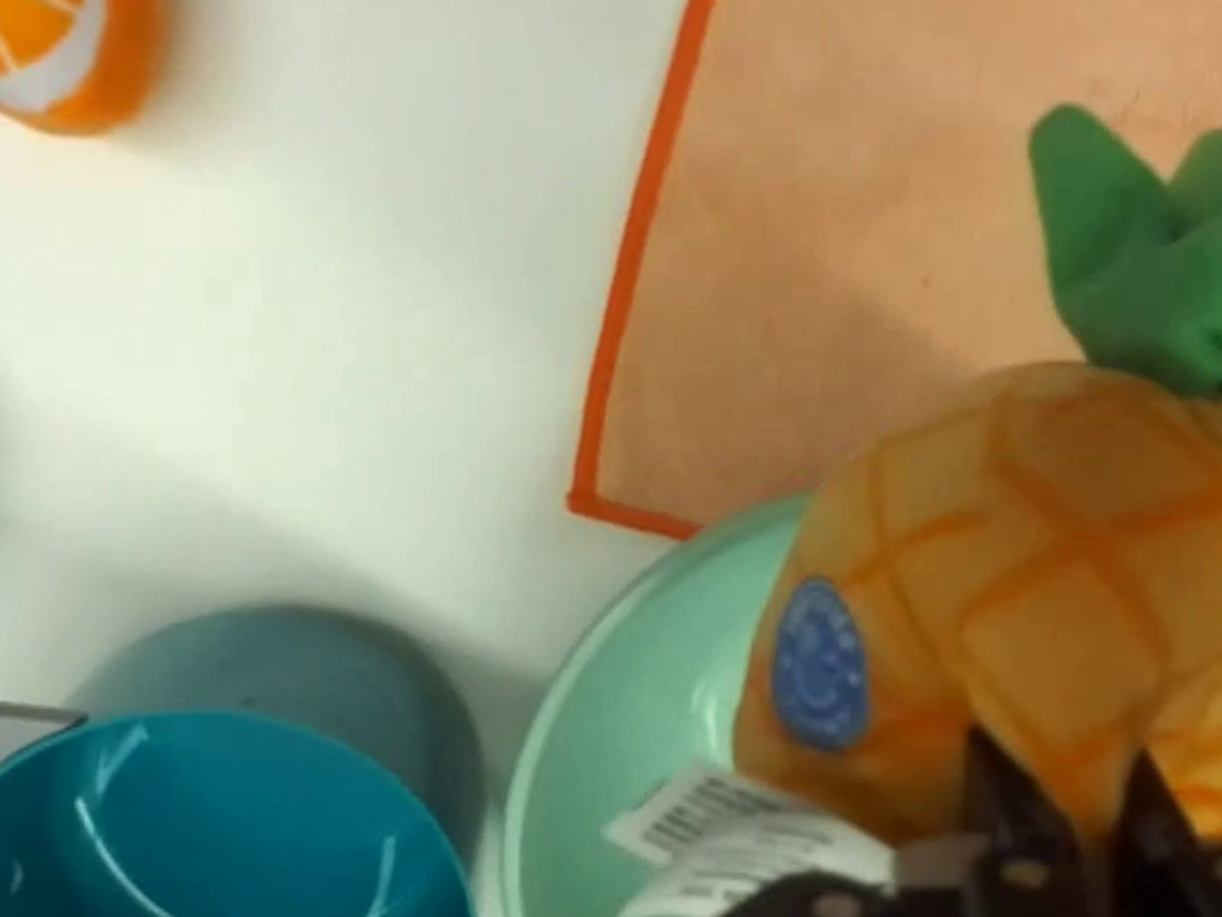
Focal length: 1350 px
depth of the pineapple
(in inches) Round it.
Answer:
6in.
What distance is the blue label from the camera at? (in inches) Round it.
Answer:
7in.
